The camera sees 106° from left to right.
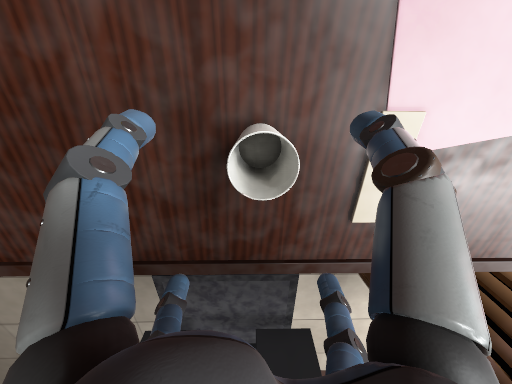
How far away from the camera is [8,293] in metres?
1.540

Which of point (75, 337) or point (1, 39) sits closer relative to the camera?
point (75, 337)

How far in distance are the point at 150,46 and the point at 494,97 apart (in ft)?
1.449

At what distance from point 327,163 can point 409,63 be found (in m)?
0.150

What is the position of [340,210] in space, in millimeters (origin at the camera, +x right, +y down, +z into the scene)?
(146, 32, 333)

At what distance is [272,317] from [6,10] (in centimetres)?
101.6

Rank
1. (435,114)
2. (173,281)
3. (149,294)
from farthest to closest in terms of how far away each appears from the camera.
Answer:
(149,294) > (435,114) > (173,281)

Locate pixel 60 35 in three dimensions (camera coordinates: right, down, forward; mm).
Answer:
(-223, -179, 219)

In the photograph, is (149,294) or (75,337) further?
(149,294)

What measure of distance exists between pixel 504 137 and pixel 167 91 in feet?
1.576

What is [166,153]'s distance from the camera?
0.283m

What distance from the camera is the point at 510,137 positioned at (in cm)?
28.1

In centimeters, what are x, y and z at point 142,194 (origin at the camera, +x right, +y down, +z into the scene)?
(-18.5, 0.4, 31.2)

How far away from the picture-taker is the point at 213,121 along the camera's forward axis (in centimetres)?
26.4

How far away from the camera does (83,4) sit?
208 millimetres

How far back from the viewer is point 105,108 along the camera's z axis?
0.254m

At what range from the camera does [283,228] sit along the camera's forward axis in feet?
1.143

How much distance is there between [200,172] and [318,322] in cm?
206.0

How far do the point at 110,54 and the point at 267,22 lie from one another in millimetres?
188

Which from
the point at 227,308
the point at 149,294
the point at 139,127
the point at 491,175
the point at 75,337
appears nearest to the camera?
the point at 75,337

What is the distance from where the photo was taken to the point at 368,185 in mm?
302

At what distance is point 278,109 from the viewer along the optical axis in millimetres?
258

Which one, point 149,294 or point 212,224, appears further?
point 149,294
